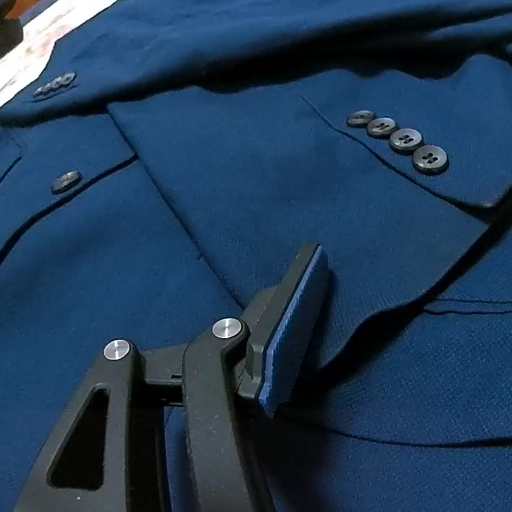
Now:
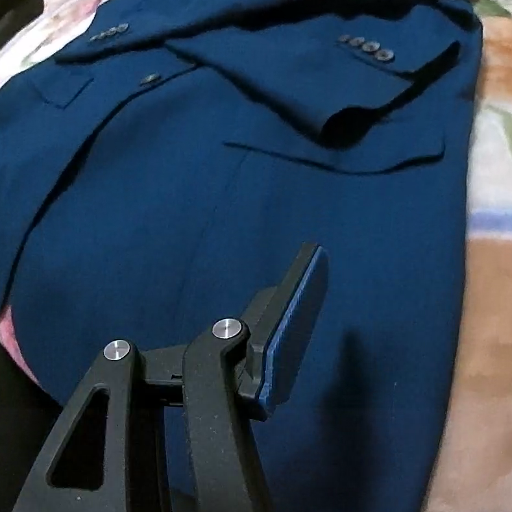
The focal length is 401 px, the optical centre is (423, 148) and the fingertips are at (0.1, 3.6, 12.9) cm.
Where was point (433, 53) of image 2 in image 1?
out of view
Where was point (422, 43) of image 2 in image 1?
[494, 133]
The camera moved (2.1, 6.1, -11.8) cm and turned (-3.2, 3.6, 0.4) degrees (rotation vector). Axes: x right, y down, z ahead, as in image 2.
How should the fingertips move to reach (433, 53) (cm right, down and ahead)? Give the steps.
Same point in image 1: out of view, so can't triangulate
Depth by eye ~ 27.2 cm
Right of the camera ~ 0.6 cm
Down from the camera ~ -6.6 cm
From the fingertips = (right, down, depth) - fingertips = (0.6, -6.6, 27.2) - (0.1, 3.6, 12.9) = (0.5, -10.2, 14.3) cm
Between the fingers? no
